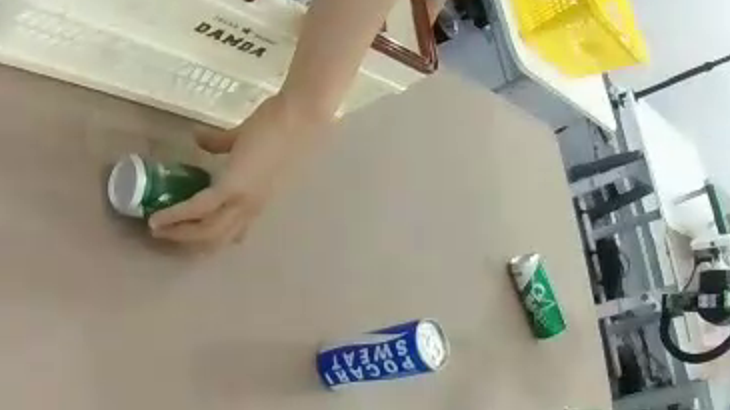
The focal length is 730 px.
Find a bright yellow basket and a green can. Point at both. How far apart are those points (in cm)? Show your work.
Bright yellow basket: at (575, 17), depth ≈ 140.3 cm
Green can: at (531, 277), depth ≈ 107.4 cm
Difference across the image ≈ 54.7 cm
Depth difference = 140.3 - 107.4 = 32.9 cm
Distance = √(difference across the image² + depth difference²) = √(54.7² + 32.9²) = 63.8 cm
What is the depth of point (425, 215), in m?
0.96
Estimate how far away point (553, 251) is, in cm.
121.6
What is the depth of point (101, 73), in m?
0.59
